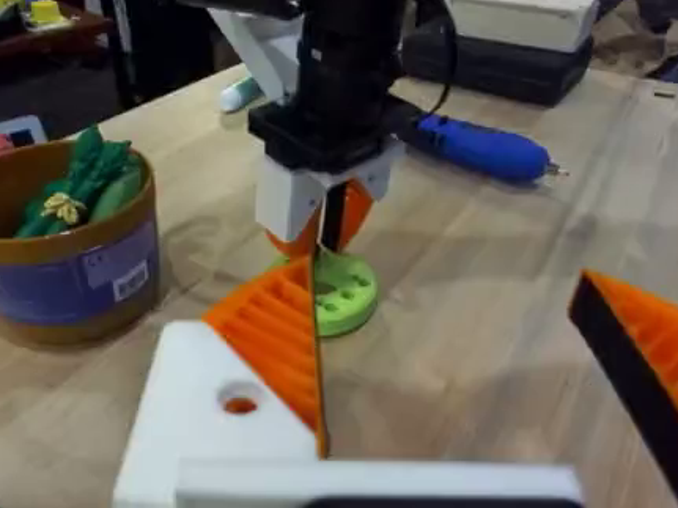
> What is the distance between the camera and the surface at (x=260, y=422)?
about 5.4 inches
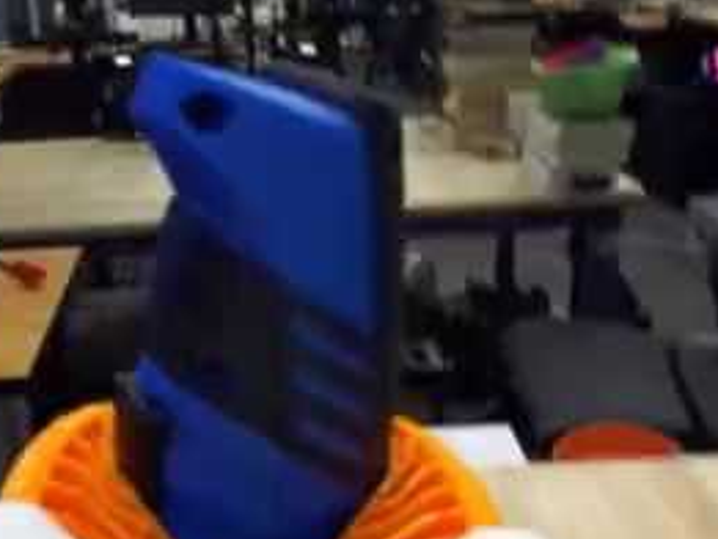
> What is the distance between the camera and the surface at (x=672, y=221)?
about 181.0 inches
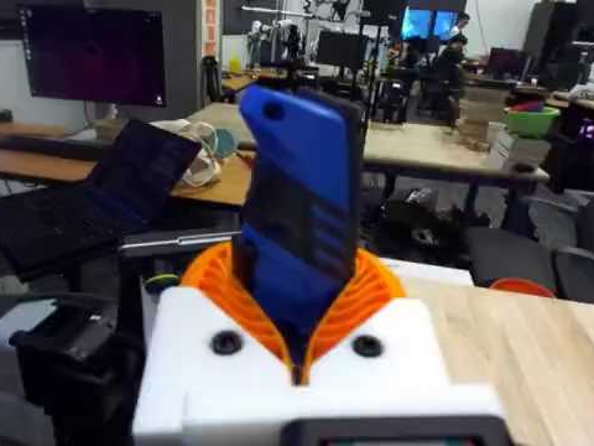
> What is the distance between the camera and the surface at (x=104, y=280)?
about 79.0 inches
